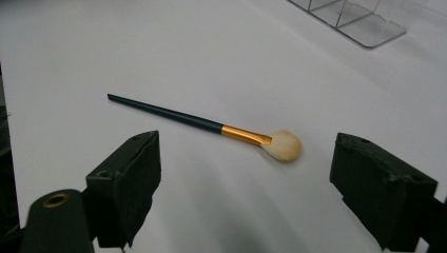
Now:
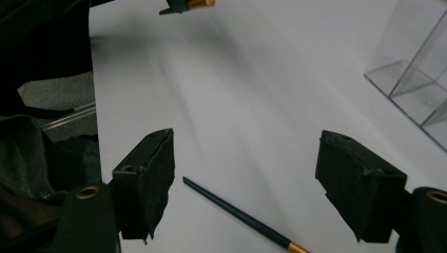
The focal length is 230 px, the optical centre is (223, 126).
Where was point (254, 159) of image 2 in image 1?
[186, 72]
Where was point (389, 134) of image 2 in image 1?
[311, 37]
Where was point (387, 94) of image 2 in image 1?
[306, 9]
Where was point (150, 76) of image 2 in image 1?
[71, 22]
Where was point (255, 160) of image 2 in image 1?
[187, 73]
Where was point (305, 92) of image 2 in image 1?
[233, 17]
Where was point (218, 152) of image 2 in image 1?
[148, 72]
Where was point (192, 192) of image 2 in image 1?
[120, 108]
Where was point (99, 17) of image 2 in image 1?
out of view
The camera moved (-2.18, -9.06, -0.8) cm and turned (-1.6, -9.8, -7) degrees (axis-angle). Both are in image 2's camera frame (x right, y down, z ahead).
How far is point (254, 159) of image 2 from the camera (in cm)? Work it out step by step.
Same point in image 1: (186, 72)
Lens distortion: small
With the camera's turn undone = (186, 72) rotated by (1.6, 9.8, 7) degrees = (233, 64)
Shift in y = 64 − 159 = -95 px
Pixels from centre = 64 − 126 = -62 px
Depth = (focal length × move down − pixels from centre × move ahead) / shift = (230 × (-9.06) − (-62) × (-0.8)) / (-95) = (-2083.8 − 49.6) / (-95) = -2133.4 / (-95) = 22.5 cm
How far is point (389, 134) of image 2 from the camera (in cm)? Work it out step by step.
Same point in image 1: (311, 37)
Lens distortion: small
With the camera's turn undone = (311, 37) rotated by (1.6, 9.8, 7) degrees = (373, 36)
Shift in y = 36 − 134 = -98 px
Pixels from centre = 36 − 126 = -90 px
Depth = (focal length × move down − pixels from centre × move ahead) / shift = (230 × (-9.06) − (-90) × (-0.8)) / (-98) = (-2083.8 − 72) / (-98) = -2155.8 / (-98) = 22.0 cm
